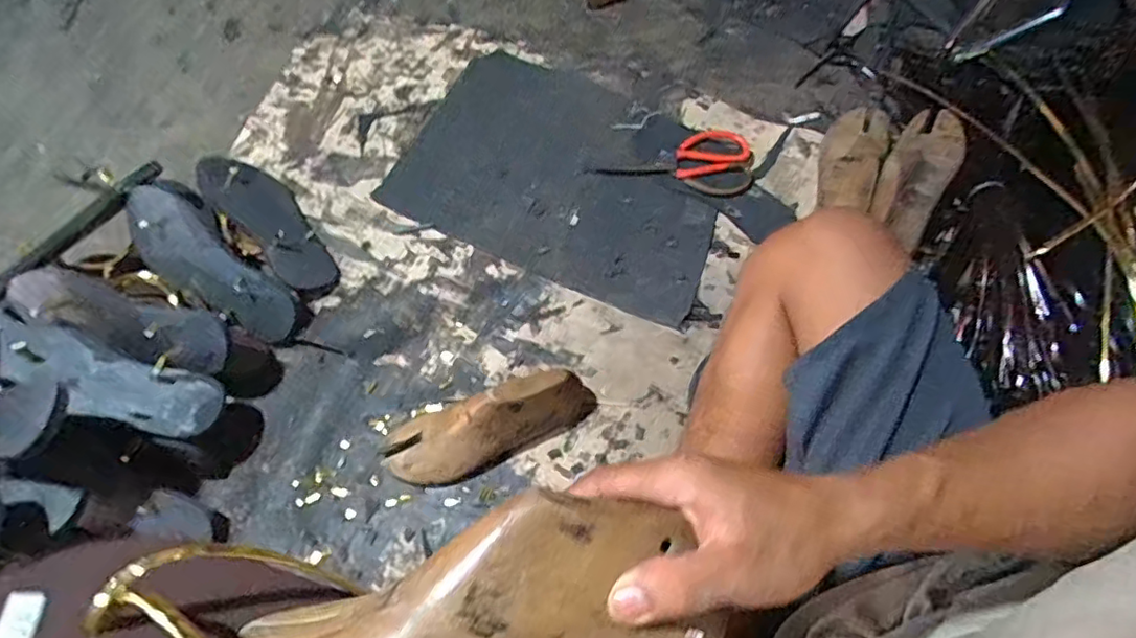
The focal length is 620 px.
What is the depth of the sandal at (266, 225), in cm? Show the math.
Edges: (204, 156), (332, 290)
Physical size ≈ 23.2 cm
Size in the image = sqrt((332 - 204)^2 + (290 - 156)^2) = 185 px
Depth = focal length * physical size / size in the image = 620 * 23.2 / 185 = 77.8 cm
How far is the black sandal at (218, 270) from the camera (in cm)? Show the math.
Edges: (129, 192), (289, 340)
Physical size ≈ 25.7 cm
Size in the image = sqrt((289 - 129)^2 + (340 - 192)^2) = 218 px
Depth = focal length * physical size / size in the image = 620 * 25.7 / 218 = 73.1 cm
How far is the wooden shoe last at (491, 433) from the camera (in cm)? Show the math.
Edges: (388, 470), (588, 387)
Physical size ≈ 23.1 cm
Size in the image = sqrt((588 - 388)^2 + (470 - 387)^2) = 217 px
Depth = focal length * physical size / size in the image = 620 * 23.1 / 217 = 66.0 cm
